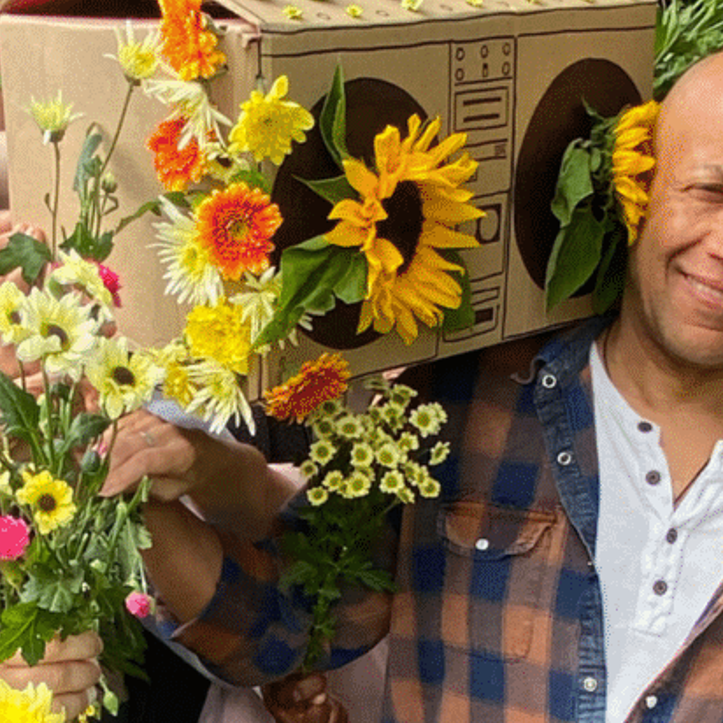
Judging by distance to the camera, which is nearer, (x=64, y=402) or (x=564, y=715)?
(x=64, y=402)

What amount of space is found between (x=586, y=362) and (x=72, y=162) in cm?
62

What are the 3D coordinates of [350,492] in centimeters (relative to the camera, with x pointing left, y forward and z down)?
(1, 139, 13)

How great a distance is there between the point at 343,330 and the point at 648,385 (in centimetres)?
45

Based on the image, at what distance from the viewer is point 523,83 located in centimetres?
134

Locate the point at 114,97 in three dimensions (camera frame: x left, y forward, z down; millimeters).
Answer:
(206, 1196, -220)

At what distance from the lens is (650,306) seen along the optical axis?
1.47m

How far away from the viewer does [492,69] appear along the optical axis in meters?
1.30

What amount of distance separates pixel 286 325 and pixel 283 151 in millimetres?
135

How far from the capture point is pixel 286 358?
1.19 metres

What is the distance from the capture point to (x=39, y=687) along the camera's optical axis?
0.99 m

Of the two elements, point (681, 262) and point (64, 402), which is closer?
point (64, 402)

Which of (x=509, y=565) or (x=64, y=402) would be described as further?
(x=509, y=565)

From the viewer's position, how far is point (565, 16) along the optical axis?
137cm

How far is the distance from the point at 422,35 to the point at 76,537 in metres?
0.50

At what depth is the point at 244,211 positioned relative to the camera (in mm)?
1078

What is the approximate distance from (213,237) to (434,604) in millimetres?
658

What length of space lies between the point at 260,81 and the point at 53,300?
0.77ft

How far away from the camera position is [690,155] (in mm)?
1391

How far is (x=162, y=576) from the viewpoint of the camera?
1.46 m

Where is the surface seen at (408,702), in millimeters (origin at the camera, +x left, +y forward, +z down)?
(-51, 1640, 386)
